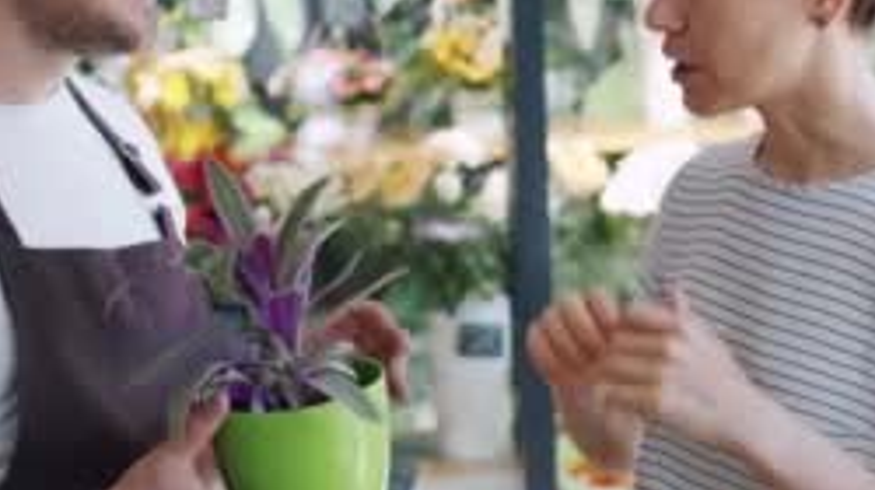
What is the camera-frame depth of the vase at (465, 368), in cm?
357.4
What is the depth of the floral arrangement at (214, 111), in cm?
350.4
